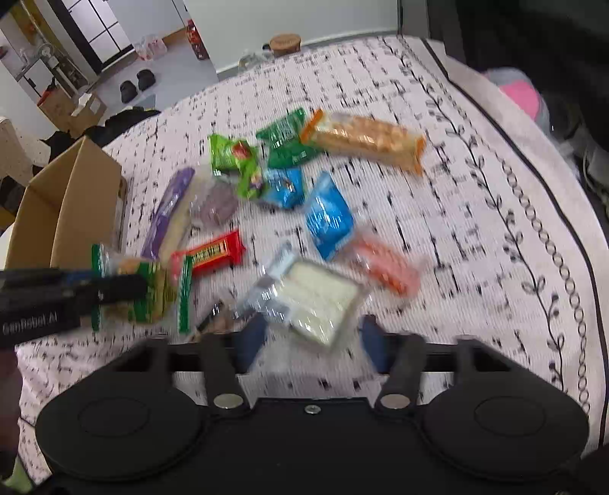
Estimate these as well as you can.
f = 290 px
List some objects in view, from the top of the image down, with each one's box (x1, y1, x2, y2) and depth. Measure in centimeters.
1. red bottle: [186, 19, 209, 60]; 116.4 cm
2. black shoe: [137, 69, 156, 91]; 132.4 cm
3. black shoe: [120, 80, 137, 104]; 131.1 cm
4. green snack package: [256, 108, 319, 169]; 24.0 cm
5. orange packaged bread: [300, 110, 426, 176]; 21.0 cm
6. green snack package: [209, 134, 257, 173]; 24.9 cm
7. green snack package: [236, 160, 265, 200]; 22.9 cm
8. purple snack package: [141, 168, 195, 260]; 24.7 cm
9. blue snack package: [260, 168, 304, 209]; 23.3 cm
10. blue snack package: [304, 171, 354, 261]; 20.0 cm
11. purple wrapped candy: [190, 180, 238, 228]; 23.1 cm
12. red snack package: [169, 229, 246, 278]; 22.2 cm
13. red snack package: [341, 231, 420, 297]; 19.8 cm
14. clear packaged white bread: [234, 243, 365, 348]; 18.2 cm
15. green snack package: [92, 244, 192, 334]; 19.9 cm

